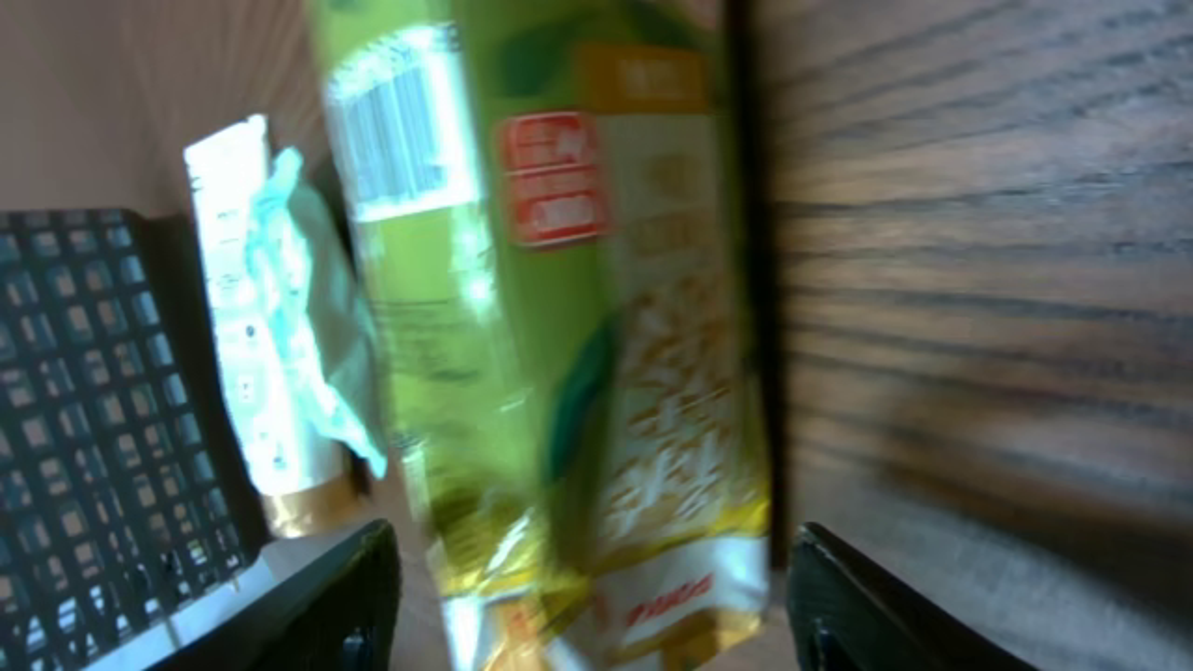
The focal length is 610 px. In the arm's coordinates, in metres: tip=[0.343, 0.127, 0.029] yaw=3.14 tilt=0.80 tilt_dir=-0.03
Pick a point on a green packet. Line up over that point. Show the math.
Green packet: pixel (532, 123)
Spot straight below the gripper: (589, 554)
Gap right in the picture ≈ -0.008 m
Gap up in the picture ≈ 0.064 m
Picture right, in the arm's axes = (cos(yaw), sin(yaw)) = (cos(3.14), sin(3.14)) = (-1.000, 0.002)
Picture up, in the arm's axes = (-sin(yaw), cos(yaw)) = (-0.002, -1.000)
Move = gap right × picture right + gap up × picture up = -0.008 × (-1.000, 0.002) + 0.064 × (-0.002, -1.000) = (0.008, -0.064) m
Goal = tip + move = (0.343, 0.127) + (0.008, -0.064) = (0.351, 0.063) m
Length of the move = √(0.008² + (-0.064)²) = 0.064 m
Lined up before the move (within 0.02 m)? 0.064 ≥ 0.02, so no
